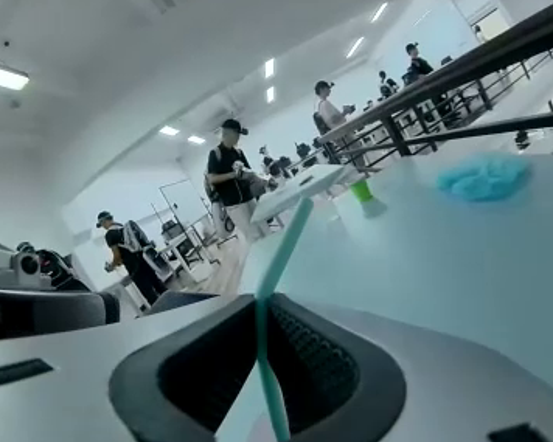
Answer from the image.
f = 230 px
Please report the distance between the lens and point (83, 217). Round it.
309cm
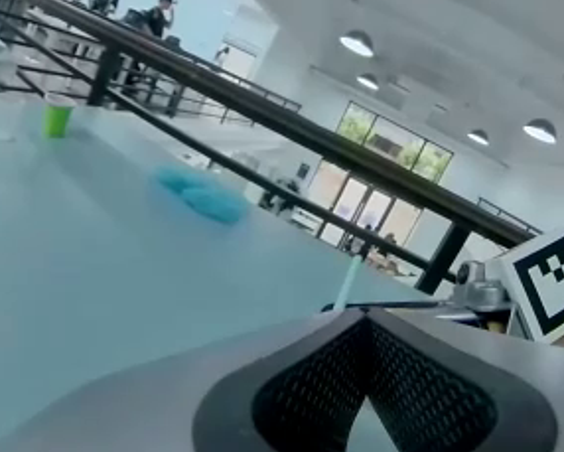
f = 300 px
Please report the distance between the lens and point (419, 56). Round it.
469cm
